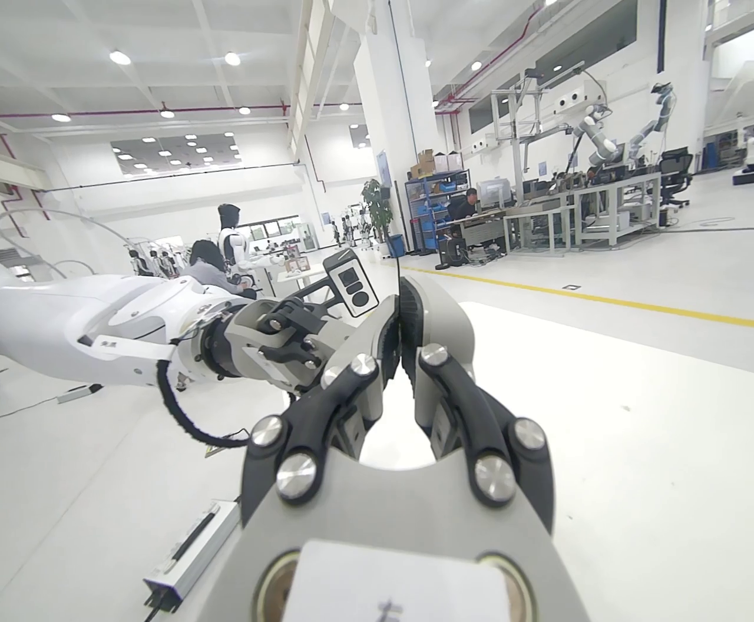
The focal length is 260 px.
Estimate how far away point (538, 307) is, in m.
2.128
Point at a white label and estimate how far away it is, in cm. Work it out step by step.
Position in the image: (341, 582)
Edge pixels: (293, 581), (504, 581)
Apparent size = 504 − 293 = 211 px
Physical size ≈ 3.6 cm
Distance from the camera = focal length × physical size ÷ apparent size = 260 × 3.6 ÷ 211 = 4.4 cm
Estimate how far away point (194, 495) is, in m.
1.160
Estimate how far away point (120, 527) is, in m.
1.079
